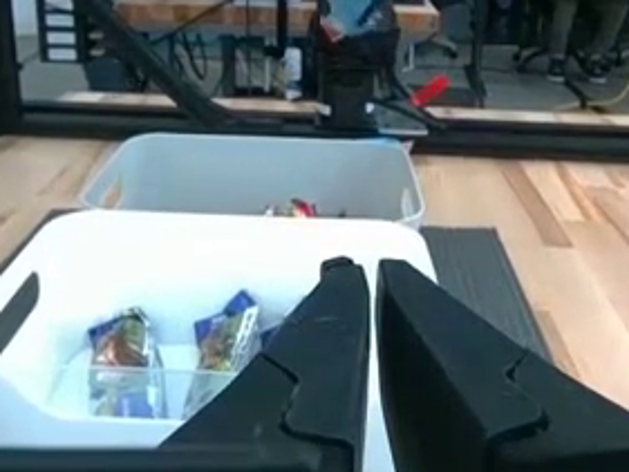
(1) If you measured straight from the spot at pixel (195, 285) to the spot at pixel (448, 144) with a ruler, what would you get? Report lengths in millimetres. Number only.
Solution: 412
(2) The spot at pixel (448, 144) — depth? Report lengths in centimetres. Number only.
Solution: 74.2
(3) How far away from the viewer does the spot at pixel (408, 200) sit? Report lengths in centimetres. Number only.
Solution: 46.2
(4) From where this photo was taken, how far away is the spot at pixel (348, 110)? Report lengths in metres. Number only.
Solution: 0.733
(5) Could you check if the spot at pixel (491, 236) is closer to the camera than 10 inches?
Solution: no
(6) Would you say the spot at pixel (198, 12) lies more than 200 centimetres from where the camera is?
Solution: no
